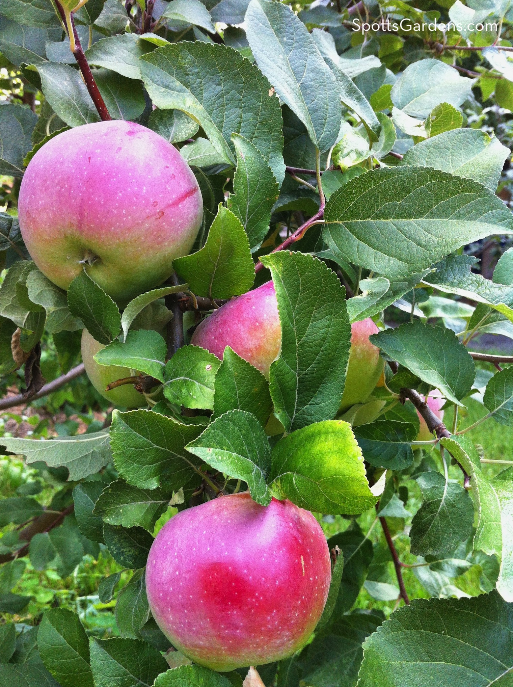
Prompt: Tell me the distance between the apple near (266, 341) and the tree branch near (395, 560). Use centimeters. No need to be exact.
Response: ~26 cm

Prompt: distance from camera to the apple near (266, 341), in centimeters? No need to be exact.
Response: ~37 cm

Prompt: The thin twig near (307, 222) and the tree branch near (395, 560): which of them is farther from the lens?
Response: the tree branch

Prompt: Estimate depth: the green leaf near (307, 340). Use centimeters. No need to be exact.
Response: ~34 cm

